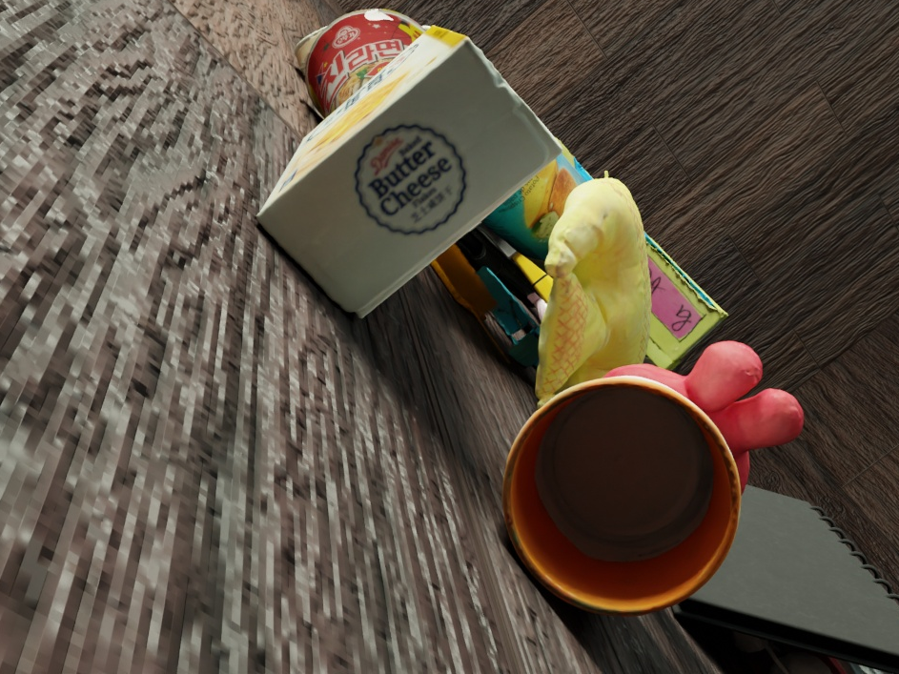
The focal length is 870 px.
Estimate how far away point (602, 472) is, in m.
0.31
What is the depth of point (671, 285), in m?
0.76
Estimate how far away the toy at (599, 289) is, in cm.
56.4
